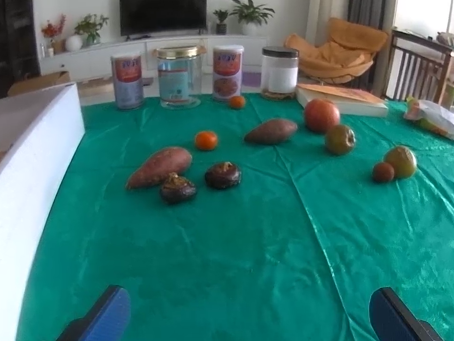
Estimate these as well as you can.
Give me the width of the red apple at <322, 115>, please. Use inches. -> Approximately 2.5 in.
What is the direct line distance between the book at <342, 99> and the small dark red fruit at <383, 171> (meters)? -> Around 0.286 m, point to point.
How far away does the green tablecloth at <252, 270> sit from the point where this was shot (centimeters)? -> Its depth is about 26.0 cm.
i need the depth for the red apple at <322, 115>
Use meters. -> 0.471 m or so.
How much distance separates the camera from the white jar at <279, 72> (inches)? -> The depth is 23.1 in.
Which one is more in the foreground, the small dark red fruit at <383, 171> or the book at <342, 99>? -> The small dark red fruit is nearer.
